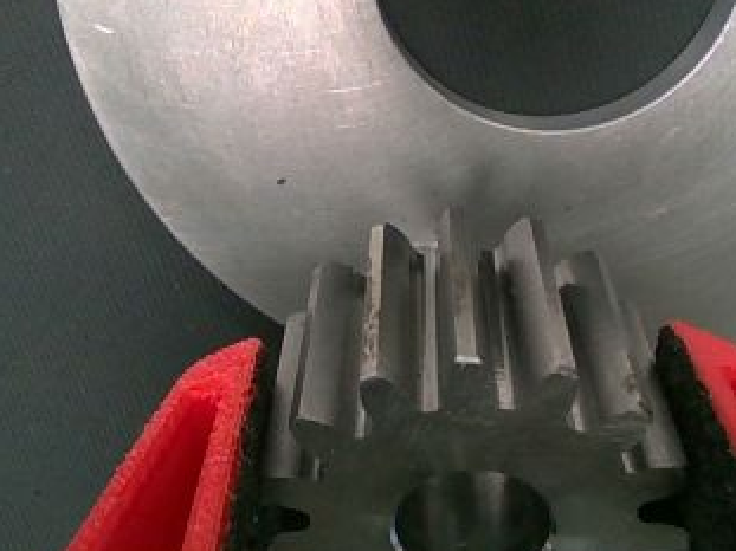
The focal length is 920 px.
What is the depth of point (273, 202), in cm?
13.2
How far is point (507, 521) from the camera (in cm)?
9.0
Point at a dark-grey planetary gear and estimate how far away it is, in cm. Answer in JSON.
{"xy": [474, 436], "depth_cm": 8.0}
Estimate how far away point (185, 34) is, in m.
0.13
